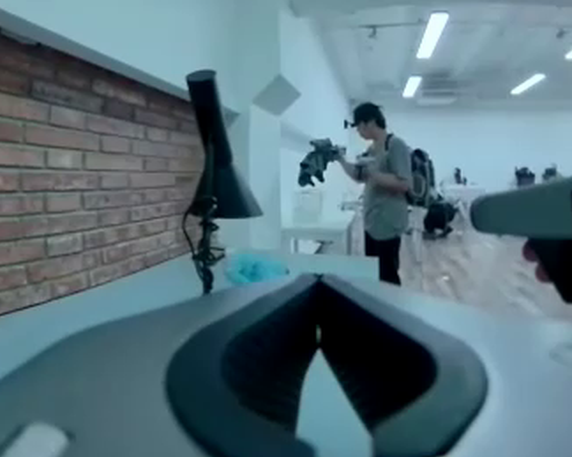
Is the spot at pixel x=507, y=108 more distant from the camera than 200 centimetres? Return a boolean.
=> True
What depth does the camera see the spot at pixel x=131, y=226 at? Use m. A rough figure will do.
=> About 0.89 metres.
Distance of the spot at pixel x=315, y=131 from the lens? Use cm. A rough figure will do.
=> About 276 centimetres.
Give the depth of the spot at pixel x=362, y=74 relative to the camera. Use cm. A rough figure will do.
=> About 409 centimetres.
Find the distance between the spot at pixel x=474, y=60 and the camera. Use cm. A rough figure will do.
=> About 313 centimetres.
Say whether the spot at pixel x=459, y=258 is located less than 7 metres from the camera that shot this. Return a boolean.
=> True
